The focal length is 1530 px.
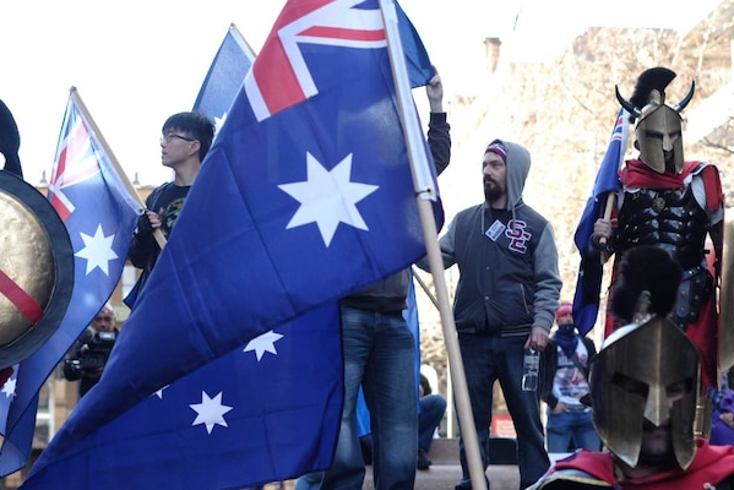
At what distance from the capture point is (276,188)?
566cm

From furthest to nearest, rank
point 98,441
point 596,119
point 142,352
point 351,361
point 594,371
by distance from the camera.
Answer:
point 596,119
point 351,361
point 98,441
point 142,352
point 594,371

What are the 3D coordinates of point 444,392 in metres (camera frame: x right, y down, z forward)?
(2.65, 5.08, 52.66)

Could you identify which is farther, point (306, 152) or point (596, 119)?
point (596, 119)

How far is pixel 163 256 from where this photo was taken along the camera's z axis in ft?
18.2

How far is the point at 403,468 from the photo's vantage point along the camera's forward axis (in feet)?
27.3

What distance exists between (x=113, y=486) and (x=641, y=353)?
352cm

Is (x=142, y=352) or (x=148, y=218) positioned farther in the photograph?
(x=148, y=218)

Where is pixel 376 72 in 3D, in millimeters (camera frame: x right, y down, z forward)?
(36, -640, 5706)

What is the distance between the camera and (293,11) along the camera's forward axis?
229 inches

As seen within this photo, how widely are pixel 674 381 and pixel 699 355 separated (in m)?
0.13

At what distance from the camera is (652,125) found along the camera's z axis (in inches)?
346

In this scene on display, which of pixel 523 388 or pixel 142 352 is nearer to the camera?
pixel 142 352

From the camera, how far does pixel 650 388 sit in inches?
168

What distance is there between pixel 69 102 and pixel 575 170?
26078 millimetres

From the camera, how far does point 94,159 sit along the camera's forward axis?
10.0 meters

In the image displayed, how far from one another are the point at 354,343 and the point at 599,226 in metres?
1.59

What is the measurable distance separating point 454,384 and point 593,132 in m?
31.3

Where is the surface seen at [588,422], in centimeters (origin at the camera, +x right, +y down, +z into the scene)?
(190, 152, 1315)

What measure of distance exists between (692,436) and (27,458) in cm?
634

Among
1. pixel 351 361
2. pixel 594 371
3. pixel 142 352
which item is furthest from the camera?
pixel 351 361

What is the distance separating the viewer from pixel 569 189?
1403 inches

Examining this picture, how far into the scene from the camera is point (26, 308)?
8.04 metres
